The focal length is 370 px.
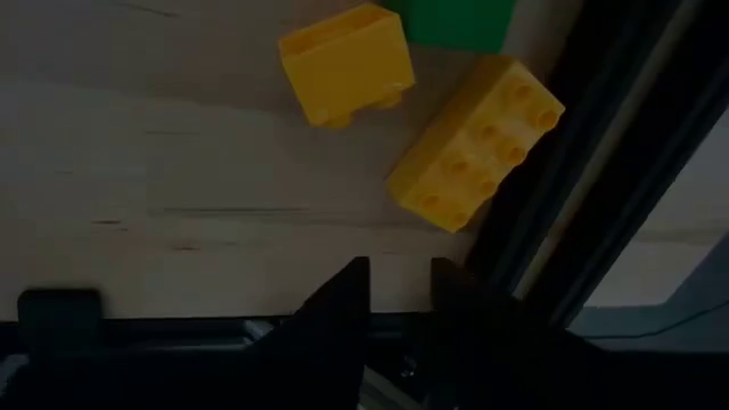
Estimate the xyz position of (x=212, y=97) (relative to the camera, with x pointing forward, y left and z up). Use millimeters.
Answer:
(124, 53, 37)

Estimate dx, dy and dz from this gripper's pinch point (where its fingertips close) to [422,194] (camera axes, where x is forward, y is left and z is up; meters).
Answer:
(0.036, -0.010, 0.023)

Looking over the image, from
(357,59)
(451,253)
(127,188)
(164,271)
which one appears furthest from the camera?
(451,253)

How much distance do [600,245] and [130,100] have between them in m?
0.221

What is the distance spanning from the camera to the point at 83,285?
152 millimetres

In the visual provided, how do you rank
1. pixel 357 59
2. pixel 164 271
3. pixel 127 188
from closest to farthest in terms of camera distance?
1. pixel 357 59
2. pixel 127 188
3. pixel 164 271

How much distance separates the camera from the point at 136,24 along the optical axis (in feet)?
0.352

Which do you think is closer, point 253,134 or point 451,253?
point 253,134

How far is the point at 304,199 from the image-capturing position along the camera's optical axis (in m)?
0.157

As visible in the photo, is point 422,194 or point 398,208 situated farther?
point 398,208

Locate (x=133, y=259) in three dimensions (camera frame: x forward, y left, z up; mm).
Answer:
(152, 98, -22)

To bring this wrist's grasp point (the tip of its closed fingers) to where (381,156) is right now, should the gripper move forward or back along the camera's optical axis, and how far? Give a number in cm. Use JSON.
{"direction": "forward", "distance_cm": 4.6}

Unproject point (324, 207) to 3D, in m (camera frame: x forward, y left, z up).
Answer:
(0.162, 0.020, -0.001)

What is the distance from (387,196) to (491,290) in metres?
0.092

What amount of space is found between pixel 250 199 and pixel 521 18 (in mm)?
126

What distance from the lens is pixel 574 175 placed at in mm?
165

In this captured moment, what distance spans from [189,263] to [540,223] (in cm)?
16.5

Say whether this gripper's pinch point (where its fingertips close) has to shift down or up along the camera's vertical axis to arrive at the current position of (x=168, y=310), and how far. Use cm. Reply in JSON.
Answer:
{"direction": "down", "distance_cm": 3.0}

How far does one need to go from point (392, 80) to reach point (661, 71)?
4.73 inches

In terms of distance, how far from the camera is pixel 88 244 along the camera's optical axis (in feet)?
0.469

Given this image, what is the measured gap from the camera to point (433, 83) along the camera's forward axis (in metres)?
0.142

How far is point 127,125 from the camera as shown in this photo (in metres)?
0.122

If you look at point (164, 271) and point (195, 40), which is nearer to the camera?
point (195, 40)

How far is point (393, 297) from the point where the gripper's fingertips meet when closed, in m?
0.106

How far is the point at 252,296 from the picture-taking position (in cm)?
18.2

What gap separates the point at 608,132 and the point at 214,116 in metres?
0.162

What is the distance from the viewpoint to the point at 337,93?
10.7cm
